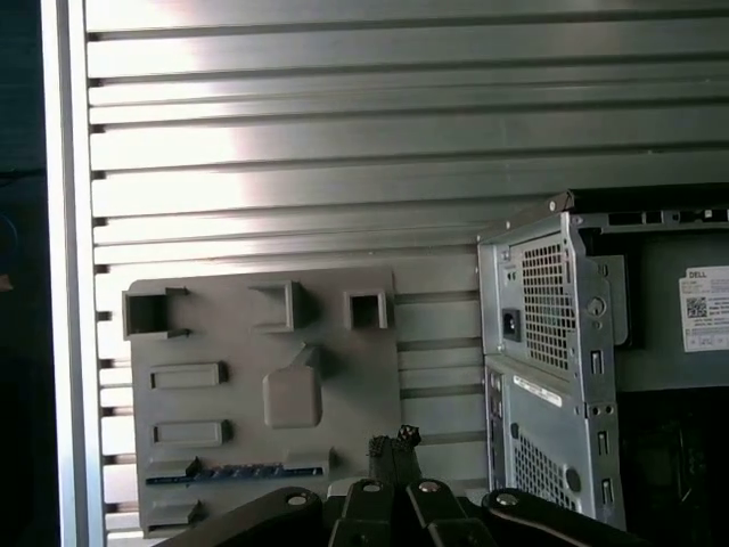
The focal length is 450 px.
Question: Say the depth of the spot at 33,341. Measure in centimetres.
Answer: About 115.1 centimetres

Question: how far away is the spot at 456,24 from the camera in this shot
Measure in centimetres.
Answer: About 38.5 centimetres

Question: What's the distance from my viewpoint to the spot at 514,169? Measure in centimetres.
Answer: About 38.4 centimetres

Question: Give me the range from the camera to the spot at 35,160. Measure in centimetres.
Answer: About 118.2 centimetres

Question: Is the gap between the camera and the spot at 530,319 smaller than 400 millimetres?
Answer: Yep

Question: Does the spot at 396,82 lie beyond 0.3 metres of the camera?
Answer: Yep

